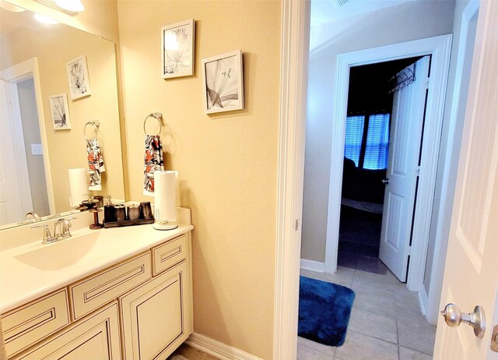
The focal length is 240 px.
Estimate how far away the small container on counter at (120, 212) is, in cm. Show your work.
Edge pixels: (119, 204), (121, 221)
Actual size ≈ 10.7 cm
Size in pixels = √((121 - 119)² + (221 - 204)²) = 17 px
Distance from the camera = focal length · actual size / size in pixels = 240 · 10.7 / 17 = 151.1 cm
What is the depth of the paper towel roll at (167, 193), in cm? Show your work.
Edge pixels: (166, 170), (165, 221)
Actual size ≈ 29.0 cm
Size in pixels = √((166 - 165)² + (221 - 170)²) = 51 px
Distance from the camera = focal length · actual size / size in pixels = 240 · 29.0 / 51 = 136.5 cm
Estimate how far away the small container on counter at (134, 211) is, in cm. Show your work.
Edge pixels: (134, 204), (134, 220)
Actual size ≈ 10.3 cm
Size in pixels = 220 - 204 = 16 px
Distance from the camera = focal length · actual size / size in pixels = 240 · 10.3 / 16 = 154.5 cm
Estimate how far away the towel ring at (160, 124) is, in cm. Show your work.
Edge pixels: (157, 112), (157, 135)
Actual size ≈ 14.3 cm
Size in pixels = 135 - 112 = 23 px
Distance from the camera = focal length · actual size / size in pixels = 240 · 14.3 / 23 = 149.2 cm
